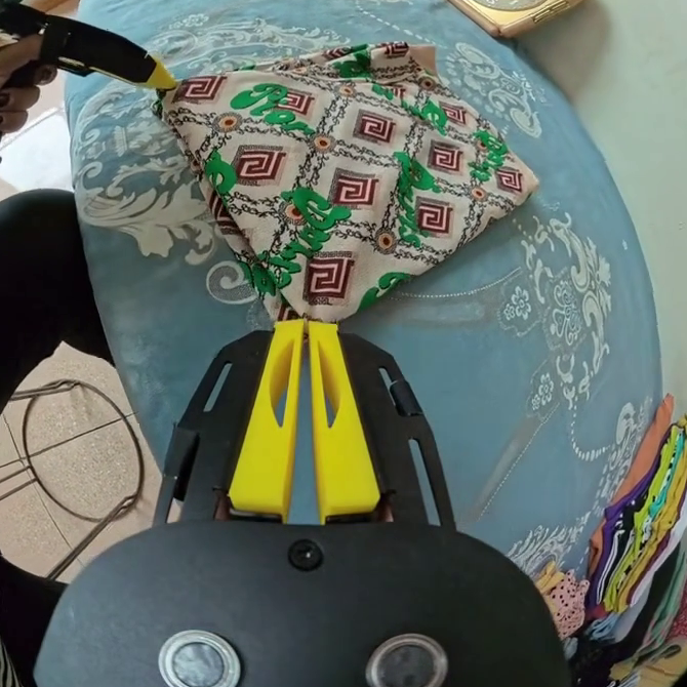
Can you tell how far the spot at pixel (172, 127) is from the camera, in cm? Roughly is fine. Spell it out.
Twenty-four centimetres.

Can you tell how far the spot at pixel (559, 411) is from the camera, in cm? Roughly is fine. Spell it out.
Thirty-nine centimetres.

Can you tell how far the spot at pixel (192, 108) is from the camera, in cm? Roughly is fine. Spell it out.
Twenty-four centimetres.

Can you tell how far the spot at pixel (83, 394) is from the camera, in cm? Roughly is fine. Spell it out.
Seventy centimetres.

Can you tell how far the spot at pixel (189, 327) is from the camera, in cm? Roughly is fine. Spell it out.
Twenty-four centimetres.

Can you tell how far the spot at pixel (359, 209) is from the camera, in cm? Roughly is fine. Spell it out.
Thirty centimetres.

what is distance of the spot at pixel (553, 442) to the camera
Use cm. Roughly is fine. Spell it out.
Thirty-nine centimetres.

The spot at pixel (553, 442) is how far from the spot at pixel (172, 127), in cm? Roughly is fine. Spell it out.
Seventy centimetres.

